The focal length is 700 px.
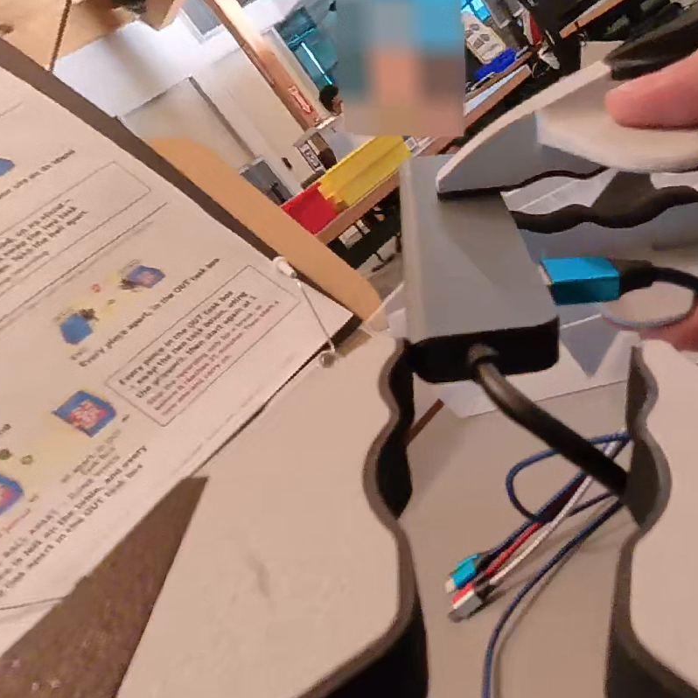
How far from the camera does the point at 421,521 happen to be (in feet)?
1.460

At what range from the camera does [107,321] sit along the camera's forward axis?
0.503 m

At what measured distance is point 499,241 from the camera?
0.543ft

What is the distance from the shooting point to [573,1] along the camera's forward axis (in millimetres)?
3822

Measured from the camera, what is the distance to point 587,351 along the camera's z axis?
1.344 ft

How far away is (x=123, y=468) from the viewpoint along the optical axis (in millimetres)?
454
